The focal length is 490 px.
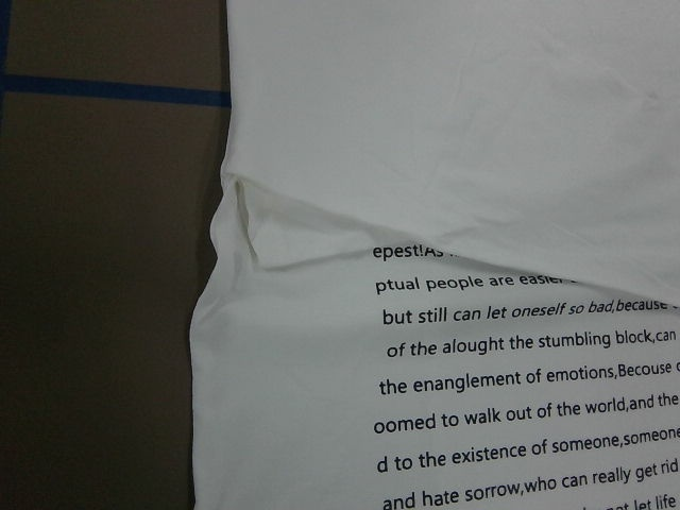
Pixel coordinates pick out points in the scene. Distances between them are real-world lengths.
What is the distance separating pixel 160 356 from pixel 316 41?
21.8 cm

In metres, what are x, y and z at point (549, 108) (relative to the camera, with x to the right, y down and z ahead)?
(0.150, -0.107, 0.354)

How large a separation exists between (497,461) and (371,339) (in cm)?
11.2

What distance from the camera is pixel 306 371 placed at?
0.960ft

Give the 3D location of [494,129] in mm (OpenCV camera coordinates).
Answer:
(106, -89, 342)

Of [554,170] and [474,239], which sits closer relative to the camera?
[474,239]

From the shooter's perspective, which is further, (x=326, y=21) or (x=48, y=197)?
(x=326, y=21)

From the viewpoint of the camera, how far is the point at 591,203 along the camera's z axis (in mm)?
351

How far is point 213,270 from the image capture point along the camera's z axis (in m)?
0.29

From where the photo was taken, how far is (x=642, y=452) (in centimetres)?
33.4

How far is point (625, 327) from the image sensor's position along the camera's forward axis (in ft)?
1.13

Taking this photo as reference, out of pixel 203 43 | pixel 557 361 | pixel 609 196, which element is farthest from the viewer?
pixel 609 196

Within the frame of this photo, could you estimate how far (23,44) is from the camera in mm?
282

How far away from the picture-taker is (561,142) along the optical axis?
35.2 centimetres

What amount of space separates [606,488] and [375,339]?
0.607 ft

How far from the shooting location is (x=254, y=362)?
287 millimetres

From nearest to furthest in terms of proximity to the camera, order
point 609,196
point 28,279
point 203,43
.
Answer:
1. point 28,279
2. point 203,43
3. point 609,196

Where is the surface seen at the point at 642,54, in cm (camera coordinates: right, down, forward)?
(23.3, -15.7, 38.0)

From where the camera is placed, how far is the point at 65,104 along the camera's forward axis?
0.927 ft

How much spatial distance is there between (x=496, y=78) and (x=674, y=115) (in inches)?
5.92

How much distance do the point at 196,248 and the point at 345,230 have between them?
0.09 meters

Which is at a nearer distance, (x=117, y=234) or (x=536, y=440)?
(x=117, y=234)

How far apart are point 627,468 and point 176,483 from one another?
289 millimetres
